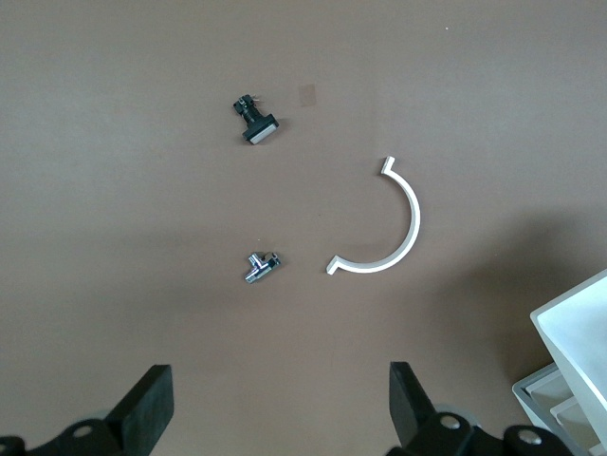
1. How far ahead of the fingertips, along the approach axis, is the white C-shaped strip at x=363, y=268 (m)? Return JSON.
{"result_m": 0.388}
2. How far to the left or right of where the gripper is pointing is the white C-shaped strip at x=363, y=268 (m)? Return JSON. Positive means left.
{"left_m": -0.095}
